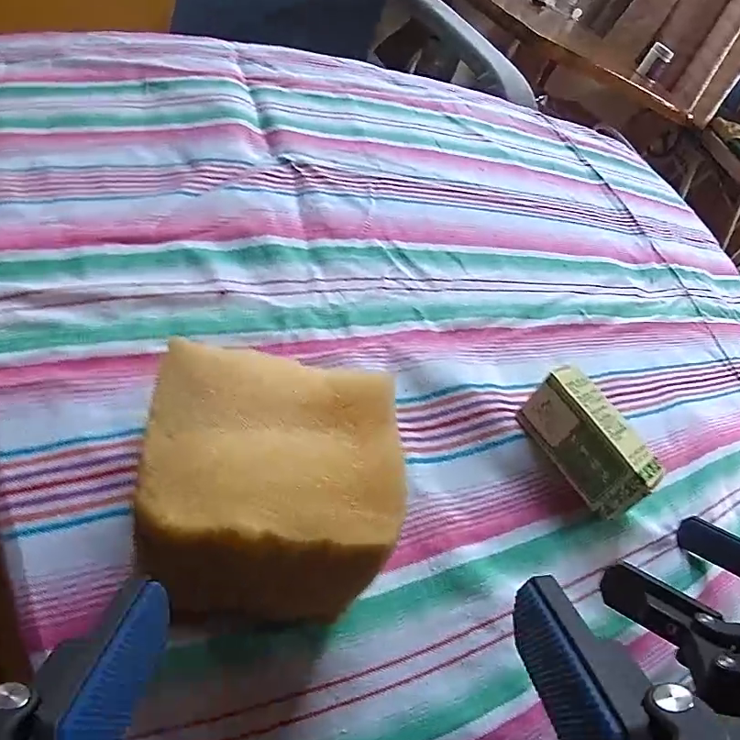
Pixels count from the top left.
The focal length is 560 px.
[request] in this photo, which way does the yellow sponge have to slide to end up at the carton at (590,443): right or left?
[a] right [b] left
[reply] a
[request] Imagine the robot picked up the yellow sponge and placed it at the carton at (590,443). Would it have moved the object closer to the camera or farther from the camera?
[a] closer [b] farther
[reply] b
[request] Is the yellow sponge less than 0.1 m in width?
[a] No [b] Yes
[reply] b
